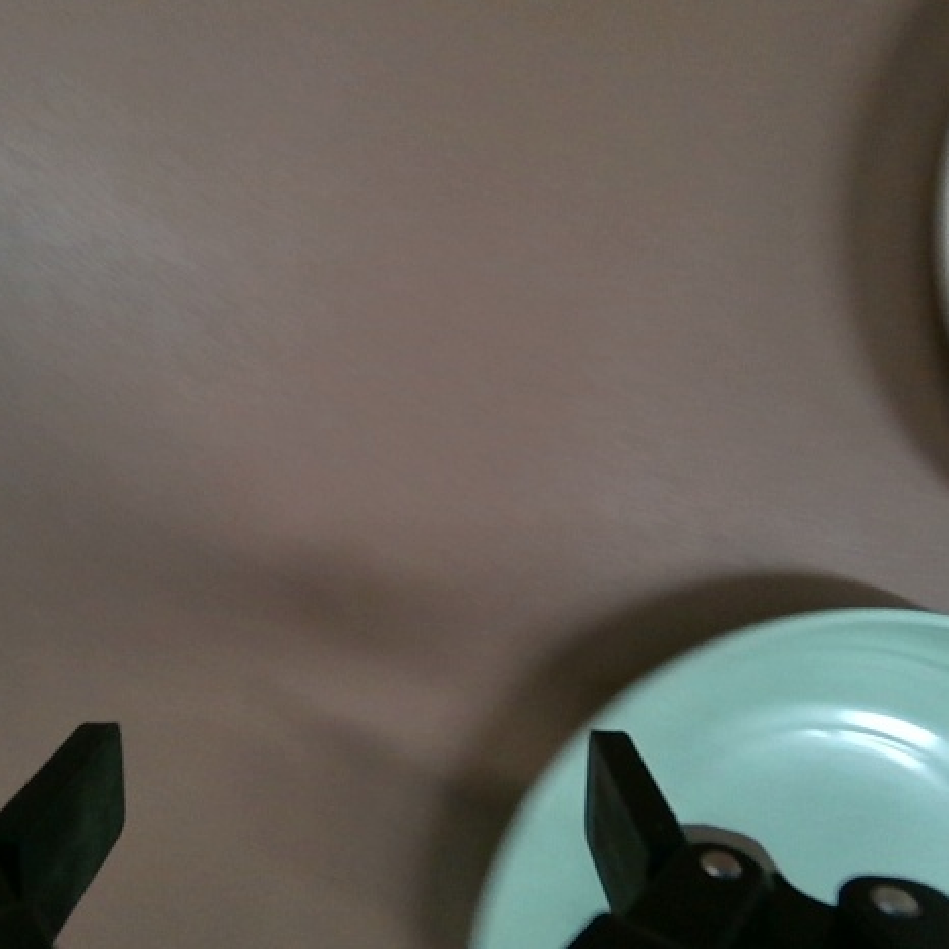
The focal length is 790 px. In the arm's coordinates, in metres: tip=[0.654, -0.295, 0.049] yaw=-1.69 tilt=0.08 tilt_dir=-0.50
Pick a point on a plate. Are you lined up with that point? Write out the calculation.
Plate: pixel (862, 740)
Going straight down, the gripper lands at: (363, 688)
Offset right in the picture ≈ 0.138 m
Offset up in the picture ≈ -0.018 m
Picture right, in the arm's axes = (cos(yaw), sin(yaw)) = (cos(-1.69), sin(-1.69)) = (-0.119, -0.993)
Picture up, in the arm's axes = (-sin(yaw), cos(yaw)) = (0.993, -0.119)
Move = offset right * picture right + offset up * picture up = 0.138 * (-0.119, -0.993) + (-0.018) * (0.993, -0.119) = (-0.034, -0.135) m
Goal = tip + move = (0.654, -0.295) + (-0.034, -0.135) = (0.620, -0.430) m
Length of the move = sqrt((-0.034)^2 + (-0.135)^2) = 0.139 m
Lined up (within 0.02 m)? 0.139 >= 0.02, so no
